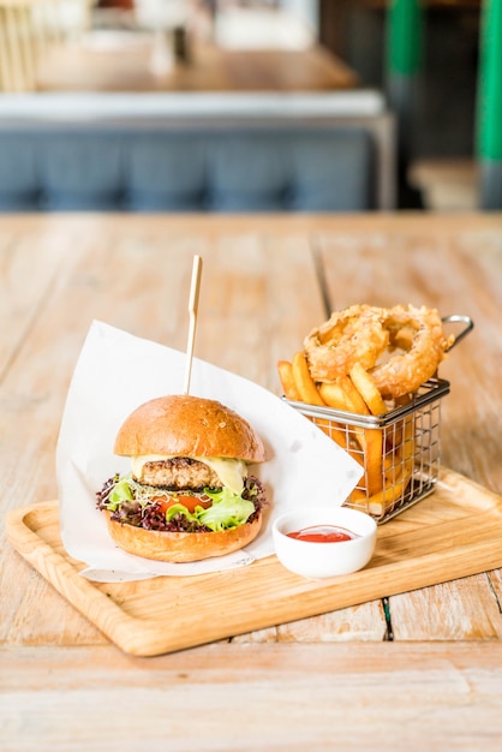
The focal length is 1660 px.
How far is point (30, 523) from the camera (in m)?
1.194
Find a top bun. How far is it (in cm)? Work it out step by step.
Position in the image: (187, 430)
Opposite edges: (121, 425), (258, 436)
Size in the image = √((258 - 121)² + (436 - 425)²) = 137 px
True size ≈ 9.5 cm
Depth = focal length × true size / size in the image = 1660 × 9.5 / 137 = 115.1 cm
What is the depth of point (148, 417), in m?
1.157
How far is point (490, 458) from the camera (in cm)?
137.0
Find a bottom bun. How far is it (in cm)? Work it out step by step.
Position in the image: (181, 541)
Opposite edges: (113, 539), (252, 539)
Size in the image = 252 - 113 = 139 px
True size ≈ 9.3 cm
Depth = focal length × true size / size in the image = 1660 × 9.3 / 139 = 111.1 cm
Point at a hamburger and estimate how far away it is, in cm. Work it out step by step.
Position in the image: (184, 481)
Opposite edges: (157, 560), (211, 400)
Size in the image = √((211 - 157)² + (560 - 400)²) = 169 px
True size ≈ 11.6 cm
Depth = focal length × true size / size in the image = 1660 × 11.6 / 169 = 113.9 cm
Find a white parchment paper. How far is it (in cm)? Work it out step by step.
Position in the image: (153, 376)
Opposite edges: (59, 434), (359, 470)
Size in the image = √((359 - 59)² + (470 - 434)²) = 302 px
True size ≈ 22.2 cm
Depth = focal length × true size / size in the image = 1660 × 22.2 / 302 = 122.0 cm
